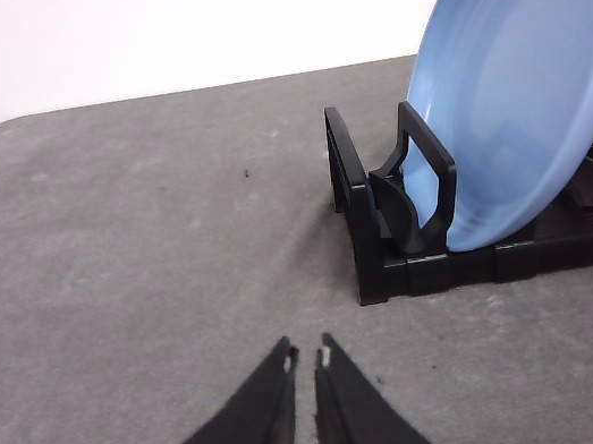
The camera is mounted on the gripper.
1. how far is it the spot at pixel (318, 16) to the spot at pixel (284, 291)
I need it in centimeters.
Roughly 46 cm.
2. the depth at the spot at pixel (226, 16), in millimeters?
I'd say 657 mm.
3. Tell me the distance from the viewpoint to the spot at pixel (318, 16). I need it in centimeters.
The camera is 67 cm from the spot at pixel (318, 16).
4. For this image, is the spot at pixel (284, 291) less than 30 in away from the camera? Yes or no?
Yes.
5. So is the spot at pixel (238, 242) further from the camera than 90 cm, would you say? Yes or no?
No.
